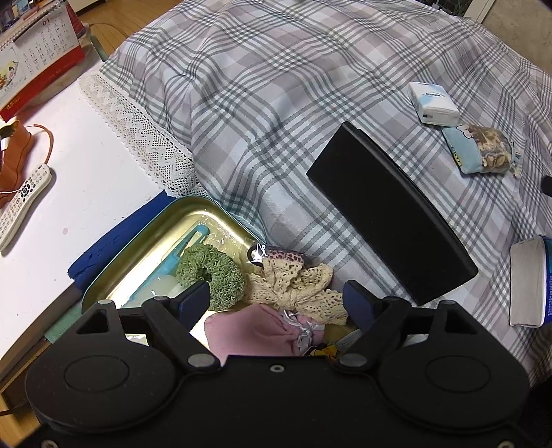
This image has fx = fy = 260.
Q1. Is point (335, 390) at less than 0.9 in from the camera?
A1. no

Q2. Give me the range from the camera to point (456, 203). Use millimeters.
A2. Depth: 227 mm.

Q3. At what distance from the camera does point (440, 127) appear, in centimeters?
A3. About 25.9 cm from the camera.

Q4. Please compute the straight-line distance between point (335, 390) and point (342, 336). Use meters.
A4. Roughly 0.198 m in a straight line.

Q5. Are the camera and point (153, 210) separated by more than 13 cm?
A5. yes

